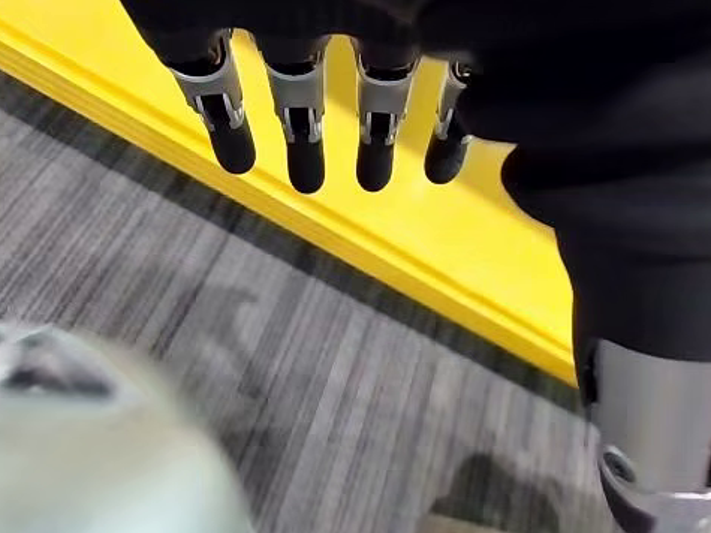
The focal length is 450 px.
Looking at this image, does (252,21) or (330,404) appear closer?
(252,21)

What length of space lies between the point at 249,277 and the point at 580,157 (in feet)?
1.92

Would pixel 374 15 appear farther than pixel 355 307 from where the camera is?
No

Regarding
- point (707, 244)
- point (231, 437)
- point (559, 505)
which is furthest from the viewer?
point (559, 505)

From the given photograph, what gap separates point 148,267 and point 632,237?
59.0 cm

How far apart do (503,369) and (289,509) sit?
38.1 centimetres

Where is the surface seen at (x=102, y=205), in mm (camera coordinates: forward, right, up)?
(574, -308, 74)

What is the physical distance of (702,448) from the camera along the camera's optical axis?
12.0 centimetres

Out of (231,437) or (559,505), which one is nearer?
(231,437)

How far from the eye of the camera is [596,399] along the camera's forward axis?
0.446 ft

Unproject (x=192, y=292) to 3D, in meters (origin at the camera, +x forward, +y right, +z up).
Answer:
(0.585, -0.205, -0.033)

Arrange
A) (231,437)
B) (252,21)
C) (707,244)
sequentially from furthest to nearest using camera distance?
(231,437) > (252,21) > (707,244)

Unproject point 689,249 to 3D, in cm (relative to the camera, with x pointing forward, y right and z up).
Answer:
(6.0, 4.8, 0.2)

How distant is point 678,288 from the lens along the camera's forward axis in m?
0.07

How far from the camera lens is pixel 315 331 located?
2.067ft

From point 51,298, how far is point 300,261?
28.3 cm

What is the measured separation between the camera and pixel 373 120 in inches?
6.42

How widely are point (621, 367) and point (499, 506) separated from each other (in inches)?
25.41

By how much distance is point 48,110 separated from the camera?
0.58 meters

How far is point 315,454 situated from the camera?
0.58 meters

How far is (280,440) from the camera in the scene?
22.58 inches

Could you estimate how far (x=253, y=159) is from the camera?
0.17 m

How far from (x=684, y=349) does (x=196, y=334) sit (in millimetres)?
560
